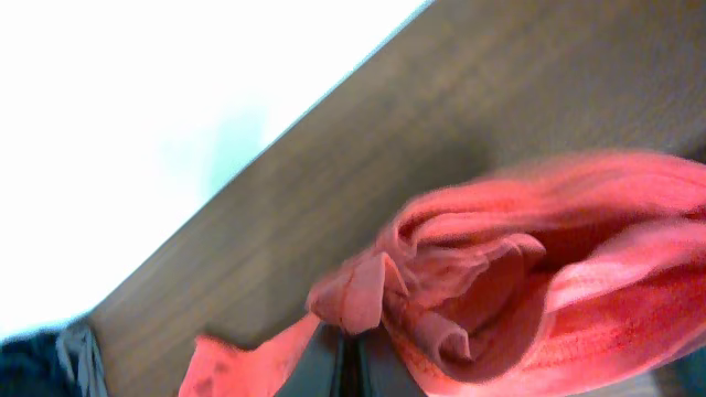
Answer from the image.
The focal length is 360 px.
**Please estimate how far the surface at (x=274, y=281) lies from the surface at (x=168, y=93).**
0.249 m

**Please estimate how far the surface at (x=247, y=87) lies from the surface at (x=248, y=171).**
0.145 m

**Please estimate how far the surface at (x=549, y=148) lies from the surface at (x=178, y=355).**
0.549 m

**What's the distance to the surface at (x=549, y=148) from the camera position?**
0.328 m

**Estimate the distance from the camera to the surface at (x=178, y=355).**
0.518 m

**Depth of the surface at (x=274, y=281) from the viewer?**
0.455 m

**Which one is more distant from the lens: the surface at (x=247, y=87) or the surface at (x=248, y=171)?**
the surface at (x=248, y=171)

